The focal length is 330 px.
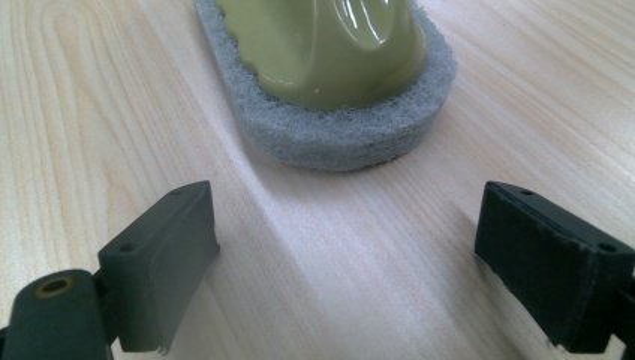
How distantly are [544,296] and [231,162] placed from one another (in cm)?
10.0

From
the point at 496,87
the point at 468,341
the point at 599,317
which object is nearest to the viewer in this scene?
the point at 599,317

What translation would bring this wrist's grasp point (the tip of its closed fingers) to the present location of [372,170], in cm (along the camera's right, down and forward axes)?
(1.1, -1.0, 0.7)

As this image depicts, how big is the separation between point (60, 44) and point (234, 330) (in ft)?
0.493

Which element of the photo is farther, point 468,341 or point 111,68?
point 111,68

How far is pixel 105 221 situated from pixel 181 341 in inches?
1.88

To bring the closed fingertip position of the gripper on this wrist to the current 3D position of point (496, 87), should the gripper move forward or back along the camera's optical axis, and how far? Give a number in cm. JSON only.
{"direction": "forward", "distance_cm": 2.4}

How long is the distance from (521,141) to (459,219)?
44 millimetres

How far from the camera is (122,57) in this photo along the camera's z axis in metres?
0.144

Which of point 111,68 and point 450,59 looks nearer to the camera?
point 450,59

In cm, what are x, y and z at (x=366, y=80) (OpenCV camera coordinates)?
(1.4, -2.9, 9.4)

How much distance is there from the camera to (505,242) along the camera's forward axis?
0.079m

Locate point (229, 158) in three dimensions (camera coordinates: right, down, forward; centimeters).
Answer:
(-3.2, -0.8, 12.1)

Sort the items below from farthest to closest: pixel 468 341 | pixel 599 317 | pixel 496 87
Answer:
pixel 496 87 → pixel 468 341 → pixel 599 317

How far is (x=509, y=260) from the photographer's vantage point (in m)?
0.078

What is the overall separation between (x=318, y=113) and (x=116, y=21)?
4.92 inches

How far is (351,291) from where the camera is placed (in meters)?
0.100

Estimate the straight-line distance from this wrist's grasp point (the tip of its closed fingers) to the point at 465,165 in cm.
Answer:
4.8

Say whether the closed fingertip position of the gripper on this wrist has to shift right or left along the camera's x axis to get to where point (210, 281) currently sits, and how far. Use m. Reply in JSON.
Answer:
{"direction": "left", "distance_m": 0.042}

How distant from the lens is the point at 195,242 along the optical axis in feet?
0.258

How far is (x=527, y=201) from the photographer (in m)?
0.075

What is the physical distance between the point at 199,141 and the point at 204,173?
0.014 metres

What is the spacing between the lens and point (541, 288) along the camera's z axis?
0.228 feet

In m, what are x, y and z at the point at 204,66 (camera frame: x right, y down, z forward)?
(-0.049, -0.049, 0.142)

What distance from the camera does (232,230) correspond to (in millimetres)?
109

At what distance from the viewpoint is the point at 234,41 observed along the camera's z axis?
0.113 meters

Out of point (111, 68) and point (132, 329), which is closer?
point (132, 329)
